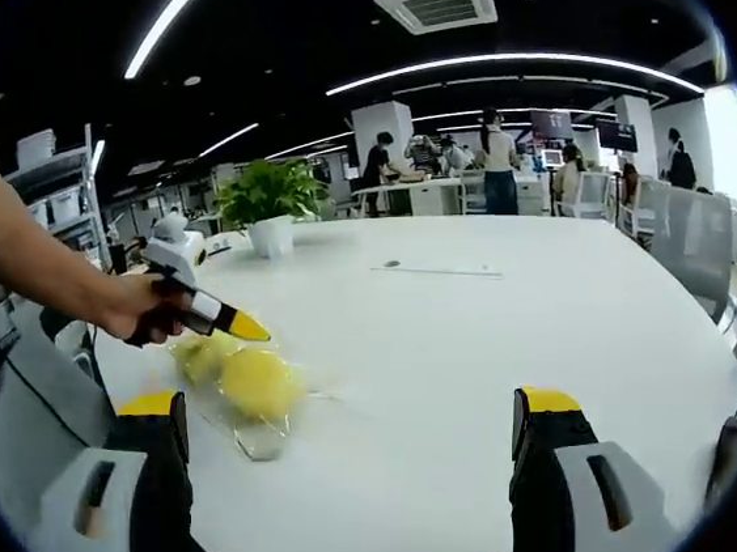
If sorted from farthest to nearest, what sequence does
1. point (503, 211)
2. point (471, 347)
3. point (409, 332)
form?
1. point (503, 211)
2. point (409, 332)
3. point (471, 347)

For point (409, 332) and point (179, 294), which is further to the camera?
point (409, 332)

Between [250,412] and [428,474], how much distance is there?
0.168 metres

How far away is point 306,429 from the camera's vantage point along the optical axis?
0.225 meters

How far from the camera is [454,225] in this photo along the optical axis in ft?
2.955

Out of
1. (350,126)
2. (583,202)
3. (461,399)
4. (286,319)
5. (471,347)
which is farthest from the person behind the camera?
(350,126)

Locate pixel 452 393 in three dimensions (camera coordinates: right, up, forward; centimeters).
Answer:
(8.3, -11.4, 24.5)

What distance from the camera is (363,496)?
0.508ft

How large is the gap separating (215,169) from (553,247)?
632.2 centimetres

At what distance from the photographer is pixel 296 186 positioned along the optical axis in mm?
819

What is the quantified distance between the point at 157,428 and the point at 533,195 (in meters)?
3.165

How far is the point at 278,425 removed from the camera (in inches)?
9.01

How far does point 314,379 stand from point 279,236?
2.101 ft

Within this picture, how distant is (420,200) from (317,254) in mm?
2506

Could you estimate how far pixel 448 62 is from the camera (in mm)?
2739

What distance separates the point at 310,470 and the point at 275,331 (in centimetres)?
26.1

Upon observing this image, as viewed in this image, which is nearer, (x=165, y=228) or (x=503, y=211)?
(x=165, y=228)

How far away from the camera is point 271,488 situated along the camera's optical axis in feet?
0.532

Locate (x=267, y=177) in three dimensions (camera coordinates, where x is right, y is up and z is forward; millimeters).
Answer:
(-303, 302, 763)

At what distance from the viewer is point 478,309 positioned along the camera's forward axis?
15.15 inches

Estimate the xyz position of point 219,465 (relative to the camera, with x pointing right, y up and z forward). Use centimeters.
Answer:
(-13.2, -17.4, 18.0)

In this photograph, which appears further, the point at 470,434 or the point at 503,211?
the point at 503,211

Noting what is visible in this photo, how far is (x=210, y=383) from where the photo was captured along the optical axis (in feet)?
0.966
